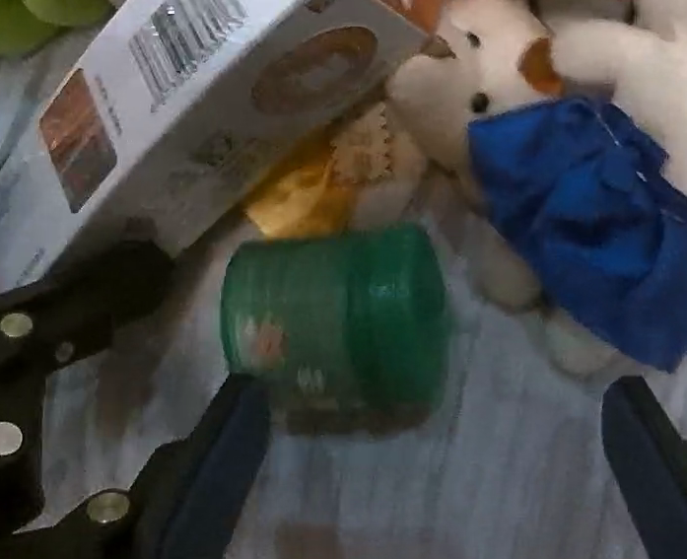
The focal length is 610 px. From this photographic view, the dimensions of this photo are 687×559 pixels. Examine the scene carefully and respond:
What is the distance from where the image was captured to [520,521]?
12.5 cm

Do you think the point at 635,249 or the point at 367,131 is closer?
the point at 635,249

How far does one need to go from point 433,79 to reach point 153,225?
0.070 meters

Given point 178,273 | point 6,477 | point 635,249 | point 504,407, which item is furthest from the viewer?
point 178,273

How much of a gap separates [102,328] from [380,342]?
5.8 cm

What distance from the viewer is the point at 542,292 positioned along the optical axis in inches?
5.33

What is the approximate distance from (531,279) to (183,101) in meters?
0.082

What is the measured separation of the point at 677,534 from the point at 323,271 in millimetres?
79

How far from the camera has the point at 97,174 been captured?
114 mm

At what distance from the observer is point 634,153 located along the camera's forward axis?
107 millimetres

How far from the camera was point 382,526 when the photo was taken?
0.438ft

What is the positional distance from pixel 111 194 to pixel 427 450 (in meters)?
0.088

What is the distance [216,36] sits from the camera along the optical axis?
0.326 ft

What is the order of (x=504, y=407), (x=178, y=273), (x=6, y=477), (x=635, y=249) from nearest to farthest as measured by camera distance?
(x=6, y=477)
(x=635, y=249)
(x=504, y=407)
(x=178, y=273)

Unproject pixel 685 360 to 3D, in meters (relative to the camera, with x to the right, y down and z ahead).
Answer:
(0.078, 0.021, 0.125)

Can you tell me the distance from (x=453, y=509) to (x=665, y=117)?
9.5 centimetres

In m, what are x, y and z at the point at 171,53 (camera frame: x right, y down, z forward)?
(-0.033, -0.040, 0.104)

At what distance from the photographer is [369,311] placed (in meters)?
0.114

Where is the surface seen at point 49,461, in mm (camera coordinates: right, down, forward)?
(-91, 56, 165)

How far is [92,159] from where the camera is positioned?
11.5 centimetres

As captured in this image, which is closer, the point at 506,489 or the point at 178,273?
the point at 506,489

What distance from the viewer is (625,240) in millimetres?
109
